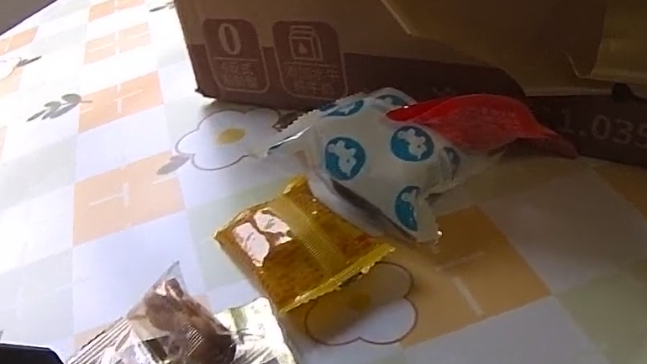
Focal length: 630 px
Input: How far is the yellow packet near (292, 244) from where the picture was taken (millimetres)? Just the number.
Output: 220
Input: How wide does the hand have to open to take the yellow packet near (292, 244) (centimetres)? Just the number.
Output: 3.7
